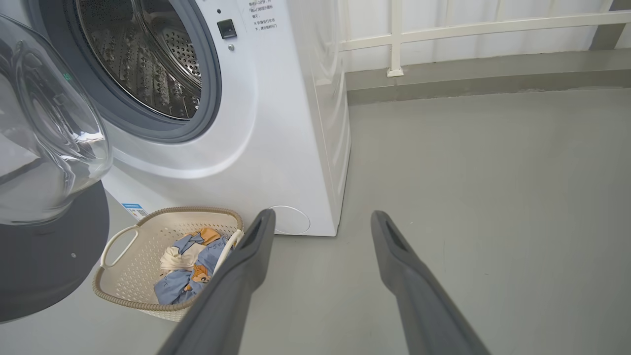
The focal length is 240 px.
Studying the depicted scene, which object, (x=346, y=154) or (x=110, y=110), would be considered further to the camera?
(x=346, y=154)

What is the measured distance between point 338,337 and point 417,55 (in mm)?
1174

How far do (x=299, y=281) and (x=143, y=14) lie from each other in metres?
0.78

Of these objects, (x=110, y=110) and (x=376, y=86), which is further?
(x=376, y=86)

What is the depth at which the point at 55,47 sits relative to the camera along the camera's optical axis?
376 mm

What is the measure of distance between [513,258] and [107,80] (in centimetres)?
89.4

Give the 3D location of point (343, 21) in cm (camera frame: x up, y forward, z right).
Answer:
(64.2, 100.9, 11.9)

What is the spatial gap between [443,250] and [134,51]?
89.3 cm

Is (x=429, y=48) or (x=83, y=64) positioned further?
(x=429, y=48)

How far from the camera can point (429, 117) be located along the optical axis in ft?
2.98

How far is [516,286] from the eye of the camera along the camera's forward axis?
1.455ft

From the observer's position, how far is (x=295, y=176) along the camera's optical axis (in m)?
0.47

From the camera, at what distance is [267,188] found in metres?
0.50

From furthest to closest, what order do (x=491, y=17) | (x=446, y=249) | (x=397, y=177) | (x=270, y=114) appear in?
(x=491, y=17) > (x=397, y=177) > (x=446, y=249) > (x=270, y=114)

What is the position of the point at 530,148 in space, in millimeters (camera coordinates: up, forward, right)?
(79, 690, 627)

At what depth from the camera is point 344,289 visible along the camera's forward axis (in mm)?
505

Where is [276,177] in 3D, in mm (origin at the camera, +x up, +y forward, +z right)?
(-5, 477, -76)

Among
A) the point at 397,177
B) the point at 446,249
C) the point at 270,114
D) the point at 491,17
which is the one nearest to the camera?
the point at 270,114

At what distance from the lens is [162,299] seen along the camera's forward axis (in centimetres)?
50.2

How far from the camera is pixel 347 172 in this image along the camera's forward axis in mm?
750

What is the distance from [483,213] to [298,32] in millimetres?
563

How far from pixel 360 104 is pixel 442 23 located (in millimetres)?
452

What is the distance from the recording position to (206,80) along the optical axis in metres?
0.37
